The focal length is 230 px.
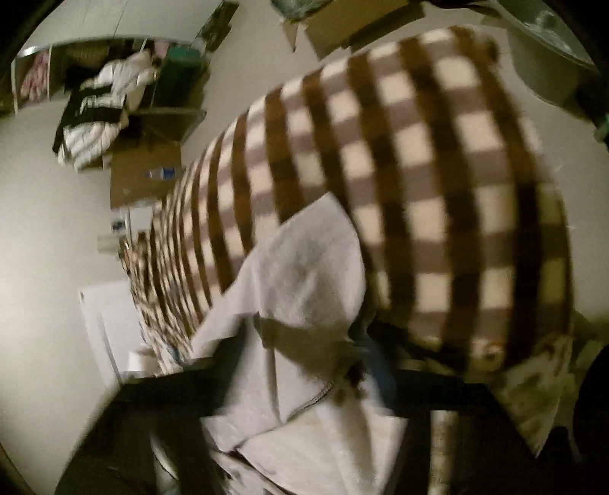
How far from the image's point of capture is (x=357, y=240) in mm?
84

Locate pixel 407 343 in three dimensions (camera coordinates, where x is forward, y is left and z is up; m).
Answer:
(0.076, -0.038, -0.030)

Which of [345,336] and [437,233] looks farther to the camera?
[345,336]

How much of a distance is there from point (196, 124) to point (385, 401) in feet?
4.418

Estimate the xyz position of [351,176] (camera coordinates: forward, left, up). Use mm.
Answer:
(80, -18, 31)

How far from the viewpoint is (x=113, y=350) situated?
4.740 feet

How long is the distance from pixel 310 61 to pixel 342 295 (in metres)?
0.658

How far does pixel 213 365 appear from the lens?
0.068m

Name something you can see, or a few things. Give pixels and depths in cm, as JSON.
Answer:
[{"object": "brown-and-cream checked blanket", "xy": [399, 182], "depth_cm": 6.8}]

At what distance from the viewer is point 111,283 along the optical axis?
1.490m

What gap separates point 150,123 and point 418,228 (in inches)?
75.32

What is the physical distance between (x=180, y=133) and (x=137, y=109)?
415 mm

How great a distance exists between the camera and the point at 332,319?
93 mm

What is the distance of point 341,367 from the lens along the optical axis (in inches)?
3.79

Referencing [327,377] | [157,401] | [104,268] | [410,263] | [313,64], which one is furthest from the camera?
[104,268]

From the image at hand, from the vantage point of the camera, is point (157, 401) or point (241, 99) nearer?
point (157, 401)

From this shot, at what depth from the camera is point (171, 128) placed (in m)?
1.332

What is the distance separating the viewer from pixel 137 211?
1302 mm
